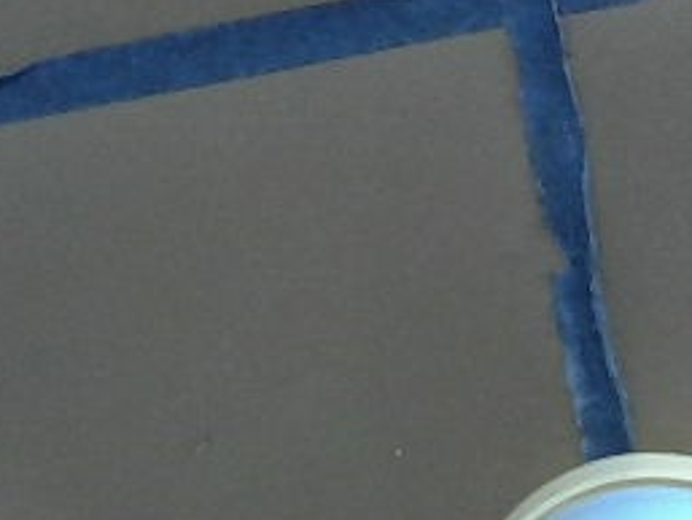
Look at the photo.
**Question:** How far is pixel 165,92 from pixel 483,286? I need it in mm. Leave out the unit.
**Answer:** 64

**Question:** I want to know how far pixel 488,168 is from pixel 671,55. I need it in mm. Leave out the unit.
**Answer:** 36

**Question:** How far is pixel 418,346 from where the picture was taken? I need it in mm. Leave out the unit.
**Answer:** 210

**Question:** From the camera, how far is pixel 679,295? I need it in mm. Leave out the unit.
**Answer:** 200

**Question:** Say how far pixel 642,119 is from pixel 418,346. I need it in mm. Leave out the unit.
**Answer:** 53

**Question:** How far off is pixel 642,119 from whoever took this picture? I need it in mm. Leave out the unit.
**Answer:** 201

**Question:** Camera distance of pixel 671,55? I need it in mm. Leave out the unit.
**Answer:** 200

